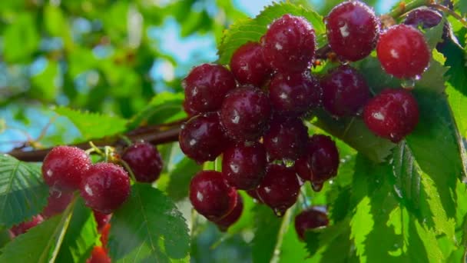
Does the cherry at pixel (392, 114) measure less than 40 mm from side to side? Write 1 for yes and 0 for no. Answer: 1
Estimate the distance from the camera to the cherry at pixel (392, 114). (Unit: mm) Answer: Somewhere near 304 mm.
